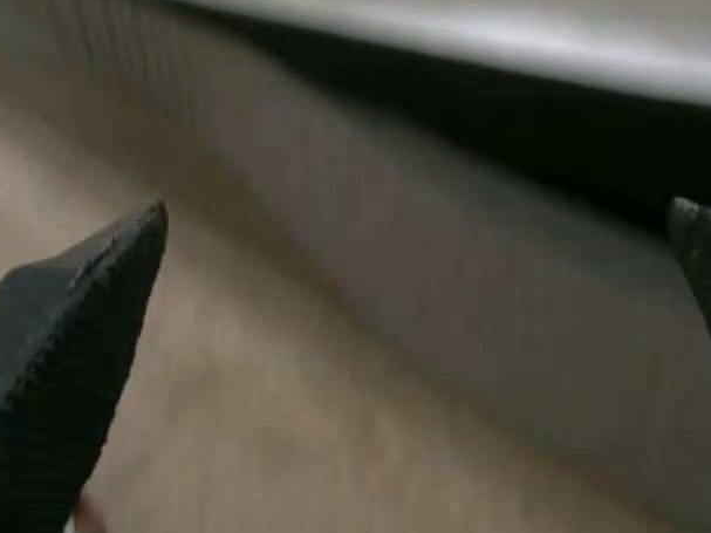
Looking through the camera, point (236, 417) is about 51.5 centimeters away.
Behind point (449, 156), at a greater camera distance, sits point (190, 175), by 28.9 centimeters.
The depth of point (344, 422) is 51.7 centimeters.
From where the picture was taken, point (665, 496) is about 46.7 centimeters away.
